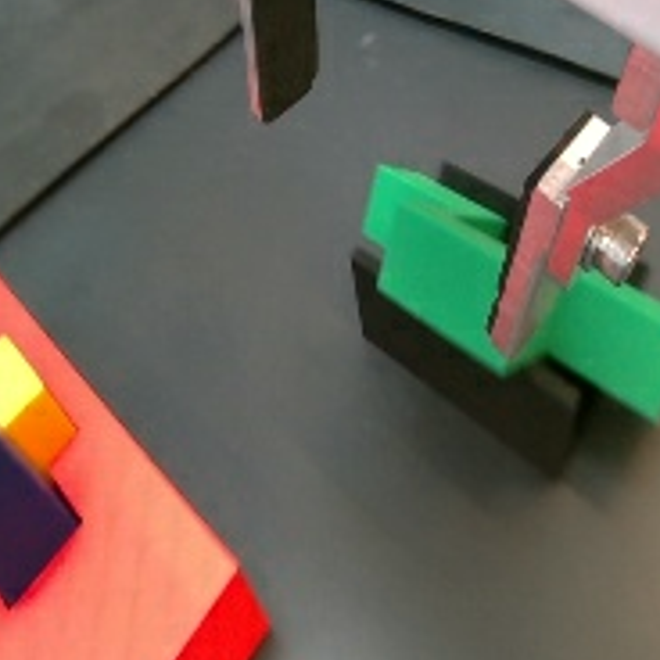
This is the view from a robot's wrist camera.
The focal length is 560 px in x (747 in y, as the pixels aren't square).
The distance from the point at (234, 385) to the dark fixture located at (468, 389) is 13 centimetres.
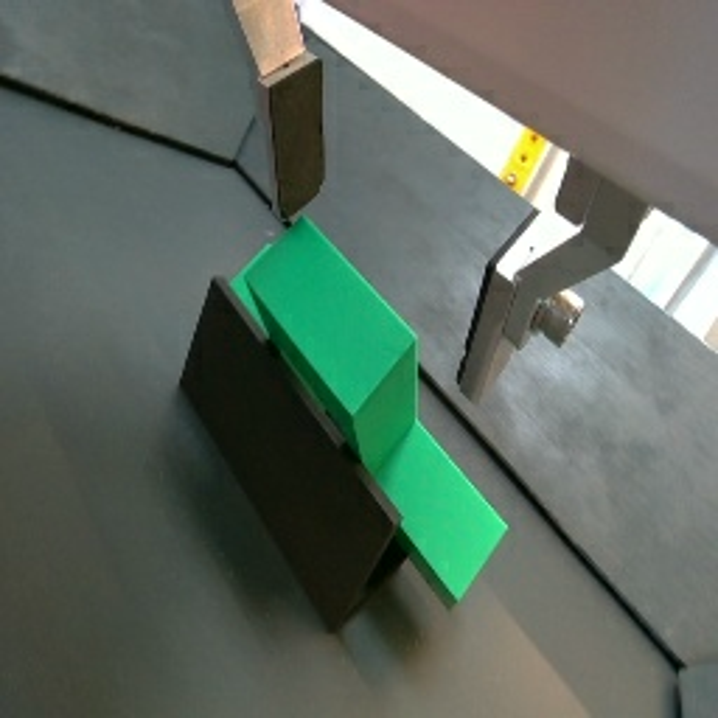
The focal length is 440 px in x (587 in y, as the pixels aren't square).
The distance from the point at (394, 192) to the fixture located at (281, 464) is 35 centimetres.
